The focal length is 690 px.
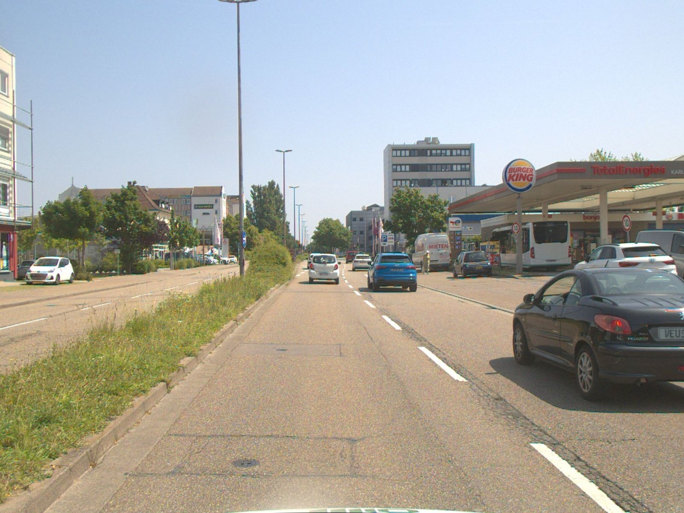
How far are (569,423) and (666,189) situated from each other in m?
48.1

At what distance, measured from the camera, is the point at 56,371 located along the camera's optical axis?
23.9 feet

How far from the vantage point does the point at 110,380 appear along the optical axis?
692 centimetres

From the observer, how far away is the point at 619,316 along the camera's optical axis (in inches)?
273

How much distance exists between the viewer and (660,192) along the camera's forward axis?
1985 inches

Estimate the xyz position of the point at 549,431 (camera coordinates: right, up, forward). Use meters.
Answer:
(1.88, -1.52, 6.32)

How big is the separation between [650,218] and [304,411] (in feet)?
219

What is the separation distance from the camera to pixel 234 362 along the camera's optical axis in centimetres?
992

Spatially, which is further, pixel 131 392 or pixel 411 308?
pixel 411 308

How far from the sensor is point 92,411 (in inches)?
233

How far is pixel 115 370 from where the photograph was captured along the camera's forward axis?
23.9 feet

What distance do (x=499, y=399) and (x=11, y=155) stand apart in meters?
44.5

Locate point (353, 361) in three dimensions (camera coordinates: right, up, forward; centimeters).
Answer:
(17, -148, 1017)

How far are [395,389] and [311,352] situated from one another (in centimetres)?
317

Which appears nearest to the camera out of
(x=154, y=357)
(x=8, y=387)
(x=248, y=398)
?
(x=8, y=387)

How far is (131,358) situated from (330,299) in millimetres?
16511

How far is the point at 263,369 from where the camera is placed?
9.45 metres

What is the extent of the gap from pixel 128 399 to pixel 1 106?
1693 inches

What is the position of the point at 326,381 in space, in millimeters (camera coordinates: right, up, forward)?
(-191, -1472, 8492)

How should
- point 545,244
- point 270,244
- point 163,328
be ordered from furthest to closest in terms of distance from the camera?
point 545,244 > point 270,244 > point 163,328

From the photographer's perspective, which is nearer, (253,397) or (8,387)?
(8,387)

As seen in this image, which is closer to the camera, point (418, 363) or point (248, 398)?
point (248, 398)

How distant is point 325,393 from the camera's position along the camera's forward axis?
25.7 ft
